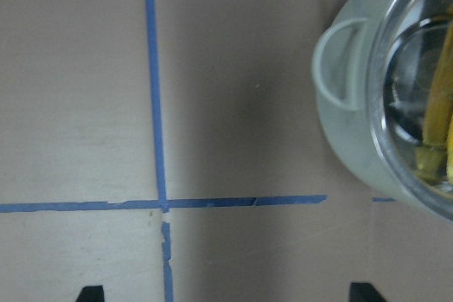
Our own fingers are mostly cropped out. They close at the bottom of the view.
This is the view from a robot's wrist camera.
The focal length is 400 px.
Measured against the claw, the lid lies right.
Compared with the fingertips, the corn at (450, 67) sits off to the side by 23.4 cm right.
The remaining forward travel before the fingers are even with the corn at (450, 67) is 24.0 cm.
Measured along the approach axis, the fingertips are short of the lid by 24.2 cm.
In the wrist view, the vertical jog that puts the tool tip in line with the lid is 11.6 cm up.
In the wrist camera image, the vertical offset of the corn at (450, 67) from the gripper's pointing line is 11.0 cm up.
